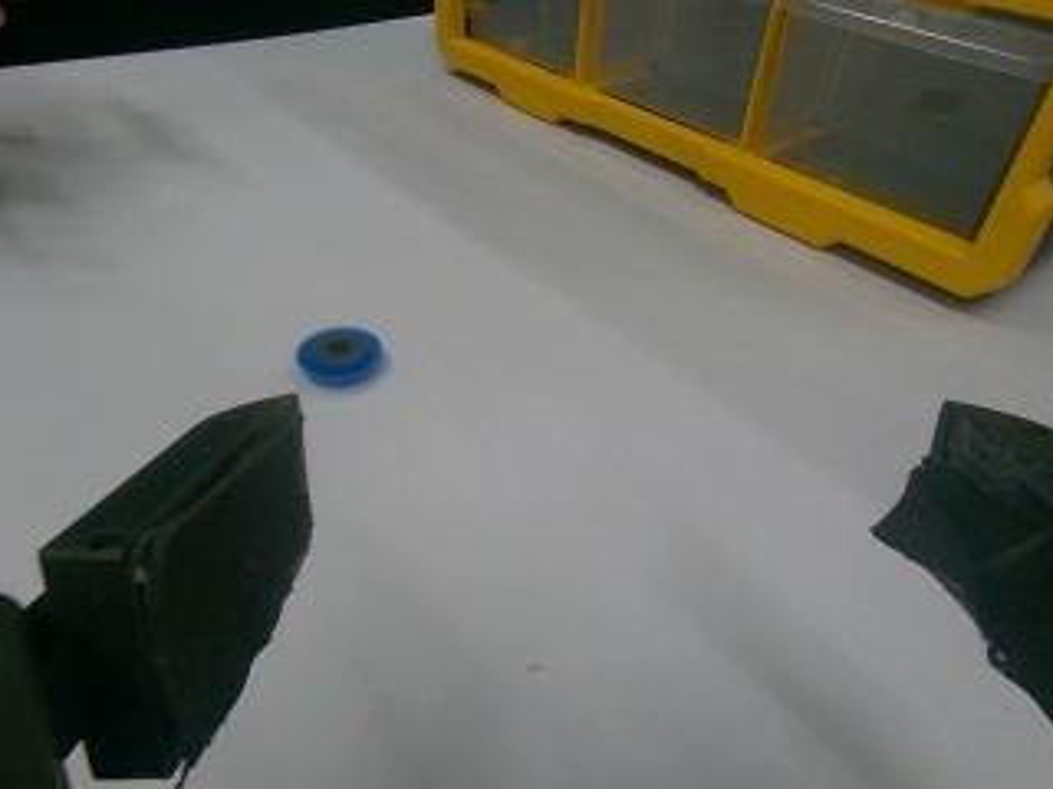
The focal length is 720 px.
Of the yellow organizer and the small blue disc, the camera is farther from the yellow organizer.
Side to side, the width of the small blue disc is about 3 cm.
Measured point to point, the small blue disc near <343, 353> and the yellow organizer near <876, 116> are 24 cm apart.
